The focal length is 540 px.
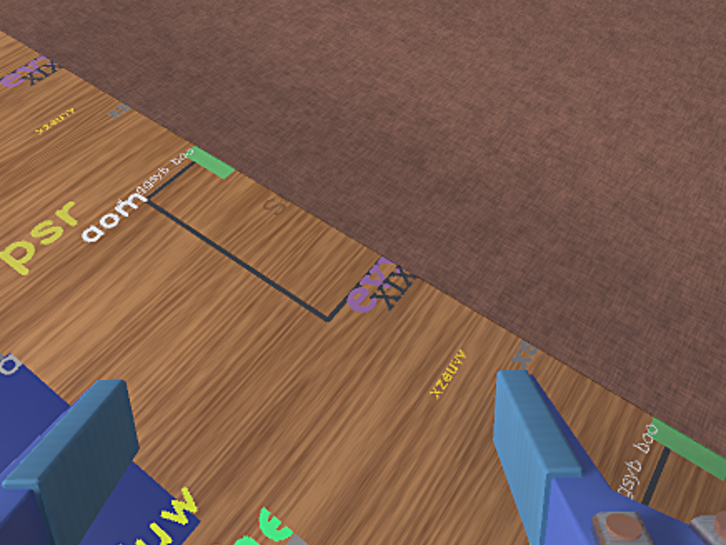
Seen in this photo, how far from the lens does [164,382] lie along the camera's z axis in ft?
0.756

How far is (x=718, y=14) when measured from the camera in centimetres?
180.2

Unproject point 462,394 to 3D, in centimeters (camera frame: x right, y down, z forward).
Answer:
(4.2, 5.2, 23.0)

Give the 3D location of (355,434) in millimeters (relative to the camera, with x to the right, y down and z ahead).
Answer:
(-3, 66, 219)

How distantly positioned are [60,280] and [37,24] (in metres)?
1.853

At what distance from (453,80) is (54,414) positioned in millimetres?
1541

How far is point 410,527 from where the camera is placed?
20.0 centimetres

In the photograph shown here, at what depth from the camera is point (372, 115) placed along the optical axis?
1491mm

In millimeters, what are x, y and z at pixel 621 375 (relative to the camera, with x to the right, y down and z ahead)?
(513, 205, 1068)

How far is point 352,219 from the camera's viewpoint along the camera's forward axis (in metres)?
1.283

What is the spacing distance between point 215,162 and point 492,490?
22.0cm

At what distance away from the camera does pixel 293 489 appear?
20.7cm

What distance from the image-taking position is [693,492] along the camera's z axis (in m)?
0.208

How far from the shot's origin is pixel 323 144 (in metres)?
1.425

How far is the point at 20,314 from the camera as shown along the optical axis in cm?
24.8

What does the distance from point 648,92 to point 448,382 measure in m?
1.647
